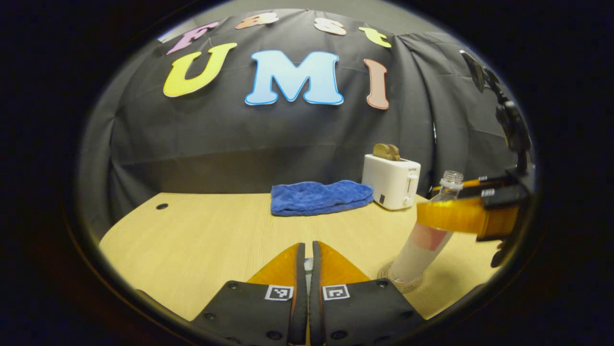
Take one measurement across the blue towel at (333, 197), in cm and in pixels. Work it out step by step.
Physical span: about 32.8 cm
Edge pixels: (271, 200), (372, 196)
Apparent span = sqrt((372 - 271)^2 + (200 - 196)^2) = 101 px
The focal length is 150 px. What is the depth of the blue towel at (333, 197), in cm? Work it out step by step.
Depth = focal length * physical span / apparent span = 150 * 32.8 / 101 = 48.7 cm
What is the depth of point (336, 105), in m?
0.52
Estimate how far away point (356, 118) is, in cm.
55.6
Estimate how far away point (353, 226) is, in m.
0.35
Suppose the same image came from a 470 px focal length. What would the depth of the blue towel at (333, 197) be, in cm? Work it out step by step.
Depth = focal length * physical span / apparent span = 470 * 32.8 / 101 = 152.6 cm
